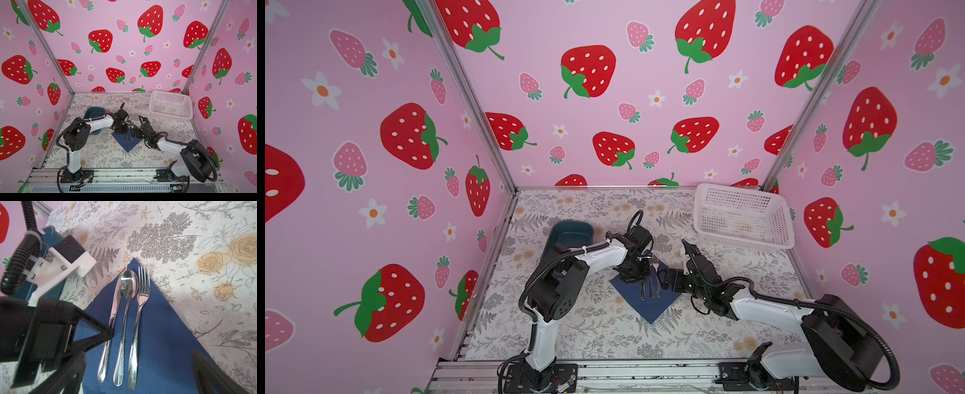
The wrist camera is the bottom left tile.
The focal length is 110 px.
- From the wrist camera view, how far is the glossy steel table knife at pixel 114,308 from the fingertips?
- approx 11.0 cm
